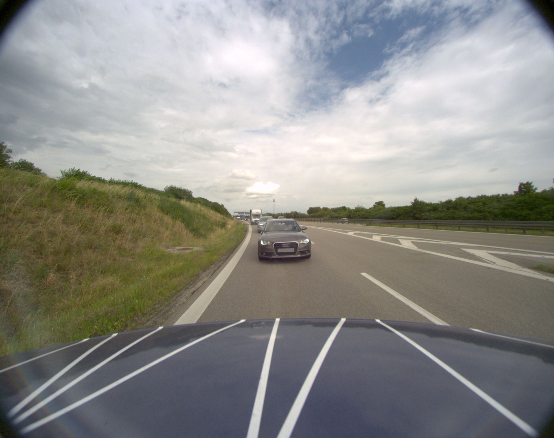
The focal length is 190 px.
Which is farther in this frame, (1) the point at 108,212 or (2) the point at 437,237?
(2) the point at 437,237

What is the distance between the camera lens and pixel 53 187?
29.3ft

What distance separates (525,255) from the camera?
7123 millimetres

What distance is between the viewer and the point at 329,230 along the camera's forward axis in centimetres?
2051

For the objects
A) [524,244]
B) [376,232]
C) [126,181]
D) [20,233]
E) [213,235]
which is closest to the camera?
[20,233]

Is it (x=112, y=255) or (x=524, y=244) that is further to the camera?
(x=524, y=244)

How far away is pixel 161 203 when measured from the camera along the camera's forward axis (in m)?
19.5

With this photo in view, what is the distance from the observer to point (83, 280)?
18.8 ft

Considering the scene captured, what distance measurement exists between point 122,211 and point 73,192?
2.23 meters

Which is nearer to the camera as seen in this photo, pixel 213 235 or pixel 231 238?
pixel 231 238

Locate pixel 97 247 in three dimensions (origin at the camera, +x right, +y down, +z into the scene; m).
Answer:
(-6.83, 1.01, 7.35)

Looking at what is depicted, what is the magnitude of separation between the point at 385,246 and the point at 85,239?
42.8ft

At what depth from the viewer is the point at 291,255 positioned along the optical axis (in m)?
6.38

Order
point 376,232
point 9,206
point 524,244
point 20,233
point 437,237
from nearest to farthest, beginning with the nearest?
point 20,233
point 9,206
point 524,244
point 437,237
point 376,232

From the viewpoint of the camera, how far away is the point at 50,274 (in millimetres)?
5266

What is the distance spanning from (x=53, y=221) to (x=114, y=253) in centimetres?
239

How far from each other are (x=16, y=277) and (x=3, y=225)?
2.44m

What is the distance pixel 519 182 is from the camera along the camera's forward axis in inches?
1203

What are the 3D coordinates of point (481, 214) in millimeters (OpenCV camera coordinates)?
(32710, -1127, 31337)

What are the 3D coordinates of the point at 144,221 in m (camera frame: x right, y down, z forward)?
(-8.72, -0.01, 12.70)

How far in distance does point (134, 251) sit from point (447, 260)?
12235mm

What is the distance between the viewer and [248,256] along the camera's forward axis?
8.37m

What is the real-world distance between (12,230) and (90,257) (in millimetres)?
1909
